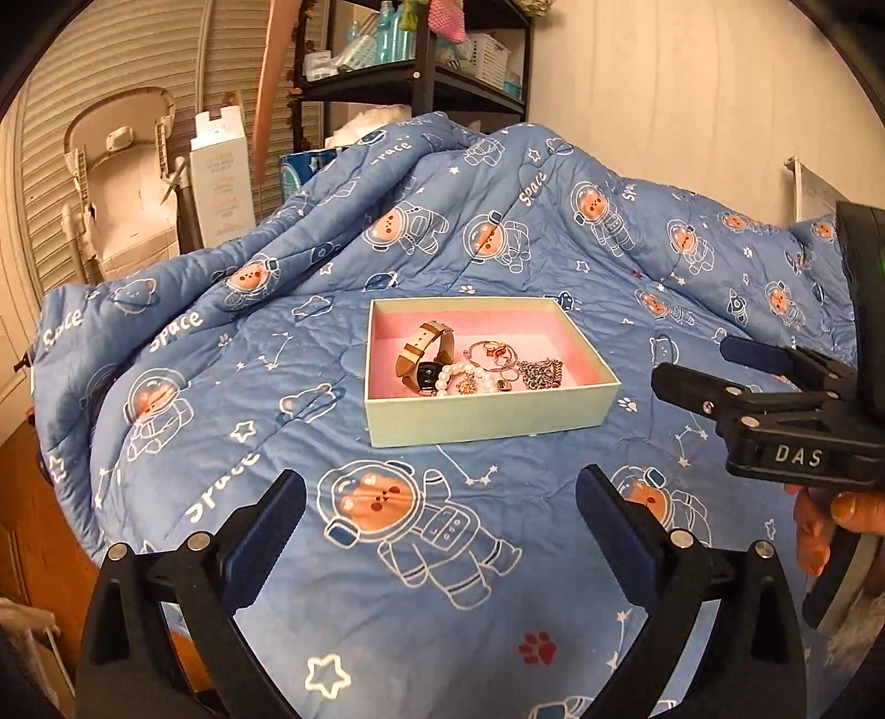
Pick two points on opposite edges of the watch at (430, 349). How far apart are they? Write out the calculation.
Real size: about 6.1 cm
Opposite edges: (409, 388), (444, 324)
Size in pixels = sqrt((444 - 409)^2 + (388 - 324)^2) = 73 px
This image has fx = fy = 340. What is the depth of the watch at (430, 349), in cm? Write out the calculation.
Distance = focal length * real size / size in pixels = 340 * 6.1 / 73 = 28.4 cm
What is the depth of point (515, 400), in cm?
23.6
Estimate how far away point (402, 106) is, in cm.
69.1
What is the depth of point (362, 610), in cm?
14.6
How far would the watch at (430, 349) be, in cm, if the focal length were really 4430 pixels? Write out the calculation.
Distance = focal length * real size / size in pixels = 4430 * 6.1 / 73 = 370.2 cm
